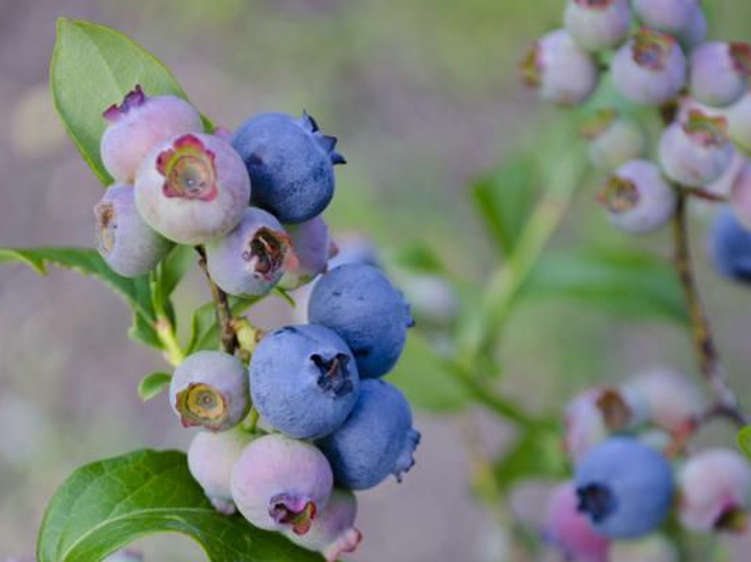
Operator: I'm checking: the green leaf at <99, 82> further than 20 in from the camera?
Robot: no
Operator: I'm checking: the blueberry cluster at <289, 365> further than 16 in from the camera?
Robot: no
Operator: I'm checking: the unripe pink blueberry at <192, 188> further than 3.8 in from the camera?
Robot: yes
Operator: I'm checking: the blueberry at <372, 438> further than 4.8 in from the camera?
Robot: yes
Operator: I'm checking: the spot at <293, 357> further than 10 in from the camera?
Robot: no
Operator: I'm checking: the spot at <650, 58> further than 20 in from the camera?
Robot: no
